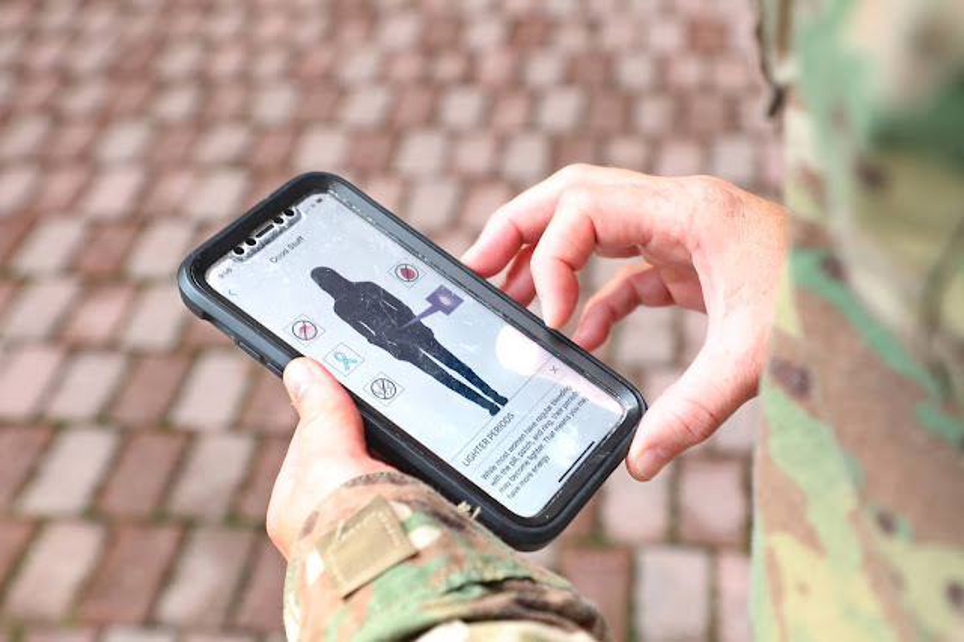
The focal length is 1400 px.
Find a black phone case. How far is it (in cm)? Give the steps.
Location: (372, 416)
Endpoints: (223, 231), (598, 484)
Size in pixels = √((598 − 223)² + (484 − 231)²) = 452 px
Real size ≈ 13.8 cm
Distance from the camera = focal length × real size ÷ size in pixels = 1400 × 13.8 ÷ 452 = 42.7 cm
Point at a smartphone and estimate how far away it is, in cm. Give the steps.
Location: (417, 354)
Endpoints: (232, 223), (603, 481)
Size in pixels = √((603 − 232)² + (481 − 223)²) = 452 px
Real size ≈ 14.2 cm
Distance from the camera = focal length × real size ÷ size in pixels = 1400 × 14.2 ÷ 452 = 44.0 cm
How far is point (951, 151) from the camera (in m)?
0.25
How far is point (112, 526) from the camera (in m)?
0.59
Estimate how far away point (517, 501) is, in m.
0.42
